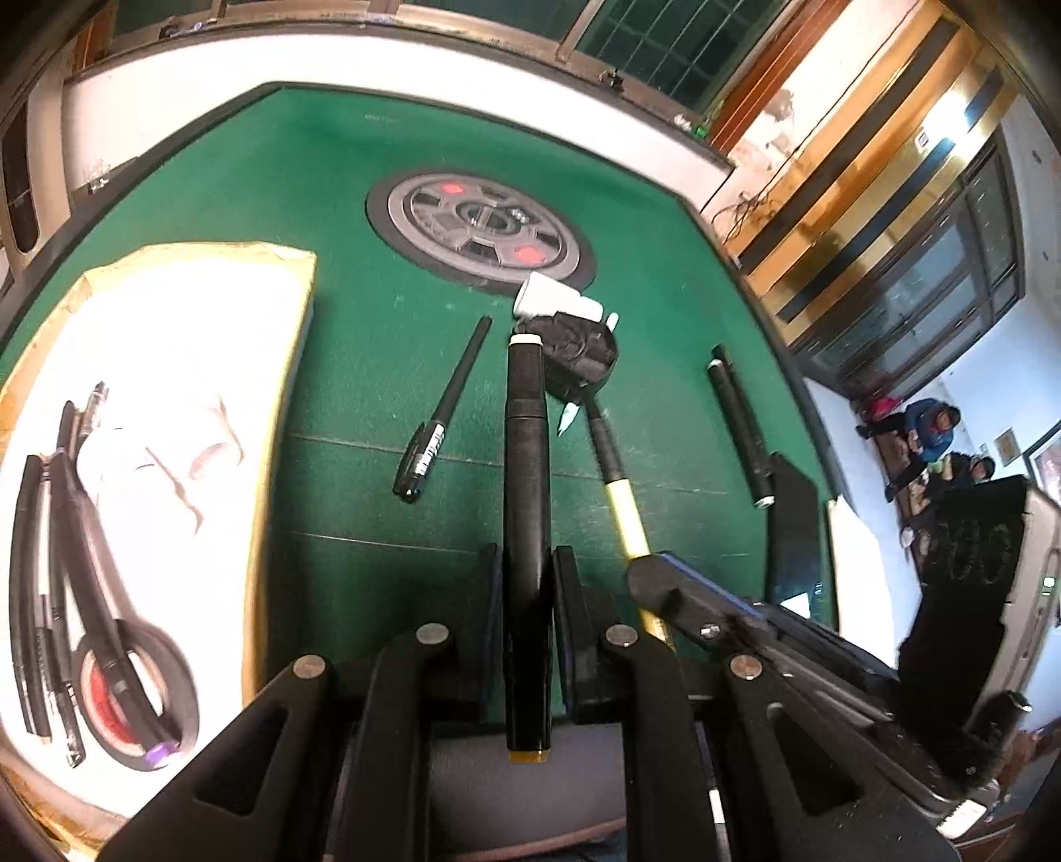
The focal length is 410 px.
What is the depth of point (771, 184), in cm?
113.9
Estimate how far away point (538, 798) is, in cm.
12.9
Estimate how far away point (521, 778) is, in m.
0.132
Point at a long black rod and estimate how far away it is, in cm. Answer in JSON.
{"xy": [528, 531], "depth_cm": 11.6}
